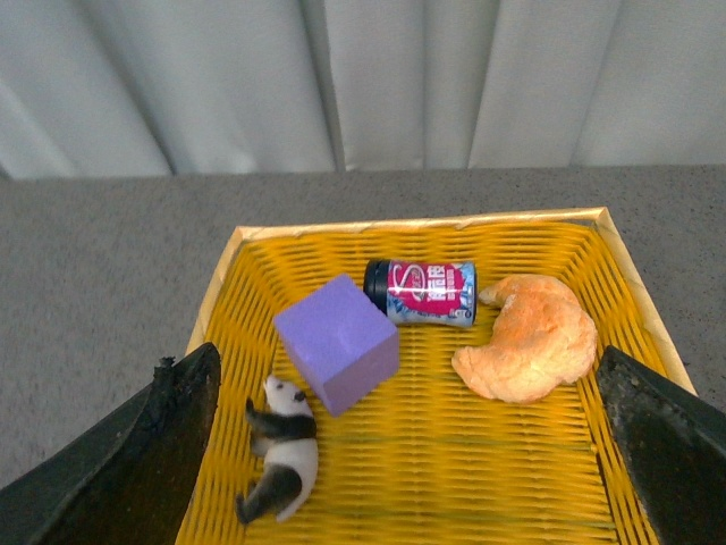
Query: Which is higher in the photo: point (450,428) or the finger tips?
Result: The finger tips
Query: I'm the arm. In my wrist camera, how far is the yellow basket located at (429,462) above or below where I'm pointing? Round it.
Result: Down by 18 cm
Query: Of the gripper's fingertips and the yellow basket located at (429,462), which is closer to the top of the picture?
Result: The gripper's fingertips
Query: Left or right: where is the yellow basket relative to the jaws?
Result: Right
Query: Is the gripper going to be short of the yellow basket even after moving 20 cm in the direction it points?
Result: Nope
